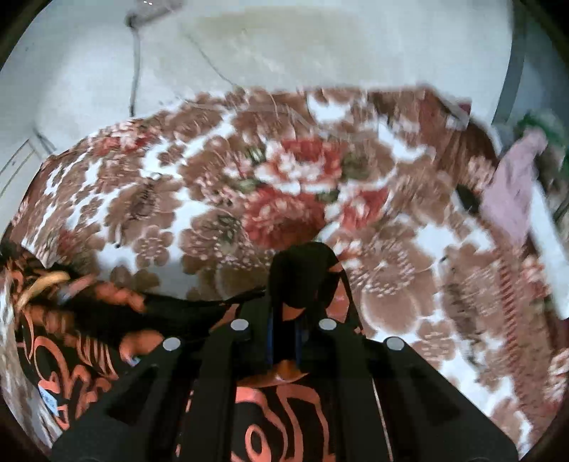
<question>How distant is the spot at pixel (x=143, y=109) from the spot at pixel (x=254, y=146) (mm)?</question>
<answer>approximately 499 mm</answer>
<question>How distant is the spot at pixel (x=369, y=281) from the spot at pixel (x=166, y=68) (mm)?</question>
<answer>approximately 768 mm</answer>
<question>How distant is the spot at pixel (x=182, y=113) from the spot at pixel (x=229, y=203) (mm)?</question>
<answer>approximately 396 mm</answer>
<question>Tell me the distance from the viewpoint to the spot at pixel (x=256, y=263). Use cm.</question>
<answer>approximately 31.2 cm</answer>
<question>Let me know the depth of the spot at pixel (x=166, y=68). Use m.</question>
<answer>approximately 0.459 m</answer>
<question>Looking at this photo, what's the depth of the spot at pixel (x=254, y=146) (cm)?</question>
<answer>approximately 46.1 cm</answer>
